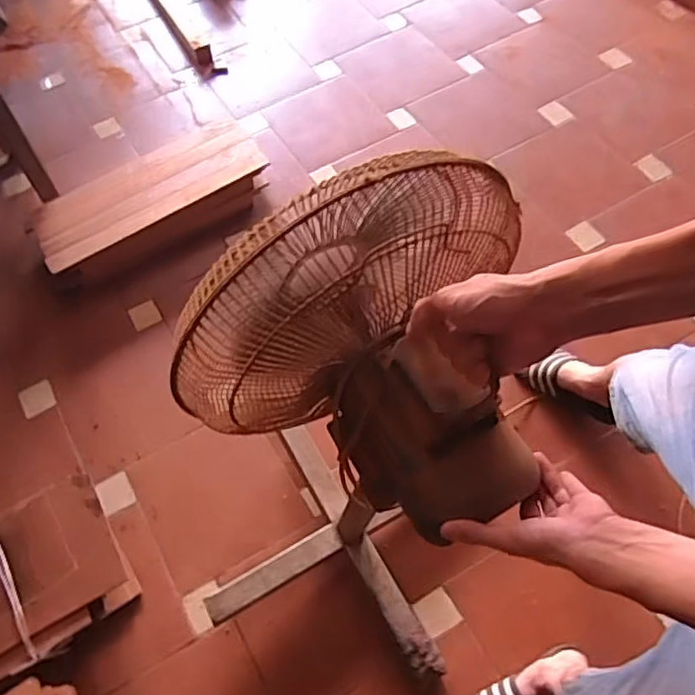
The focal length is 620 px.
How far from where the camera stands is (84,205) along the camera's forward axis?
146.1cm

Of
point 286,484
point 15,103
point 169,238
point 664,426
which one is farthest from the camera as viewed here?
point 15,103

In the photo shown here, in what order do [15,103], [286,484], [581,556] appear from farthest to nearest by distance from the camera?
[15,103]
[286,484]
[581,556]

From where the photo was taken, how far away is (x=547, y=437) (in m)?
1.34

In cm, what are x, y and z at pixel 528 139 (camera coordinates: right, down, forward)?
(48.7, -56.5, 171.9)

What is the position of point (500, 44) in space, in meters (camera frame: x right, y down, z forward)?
(0.464, -0.922, 1.923)

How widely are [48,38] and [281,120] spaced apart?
80.8cm

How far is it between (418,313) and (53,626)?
95.2 centimetres

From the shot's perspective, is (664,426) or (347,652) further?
(347,652)

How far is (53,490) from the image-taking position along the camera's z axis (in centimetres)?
118.5

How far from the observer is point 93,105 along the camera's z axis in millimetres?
1750

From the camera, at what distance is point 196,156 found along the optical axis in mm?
1555

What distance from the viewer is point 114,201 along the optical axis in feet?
4.81

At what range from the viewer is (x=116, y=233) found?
4.712ft

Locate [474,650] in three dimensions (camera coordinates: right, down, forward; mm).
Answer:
(226, 544, 1141)

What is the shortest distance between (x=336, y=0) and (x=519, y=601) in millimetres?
1848

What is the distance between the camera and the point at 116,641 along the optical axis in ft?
3.67

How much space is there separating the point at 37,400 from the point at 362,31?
1452mm

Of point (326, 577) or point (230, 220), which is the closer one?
point (326, 577)

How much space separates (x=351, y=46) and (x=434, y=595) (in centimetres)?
156.7

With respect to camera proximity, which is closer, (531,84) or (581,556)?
(581,556)

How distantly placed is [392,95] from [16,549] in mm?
1483

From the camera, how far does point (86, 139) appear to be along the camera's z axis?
5.586 ft
